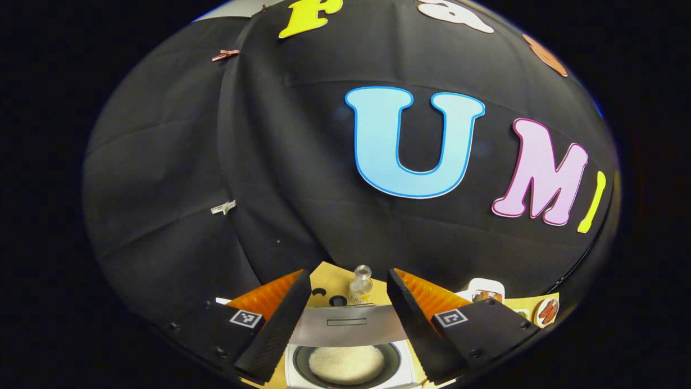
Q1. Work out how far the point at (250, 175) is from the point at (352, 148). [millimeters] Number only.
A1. 384

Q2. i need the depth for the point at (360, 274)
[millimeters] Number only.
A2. 388

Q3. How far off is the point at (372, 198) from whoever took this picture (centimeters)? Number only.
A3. 47.1

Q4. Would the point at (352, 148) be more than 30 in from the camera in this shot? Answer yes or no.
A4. No

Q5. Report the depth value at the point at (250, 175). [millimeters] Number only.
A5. 575

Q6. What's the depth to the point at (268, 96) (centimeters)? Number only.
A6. 42.8

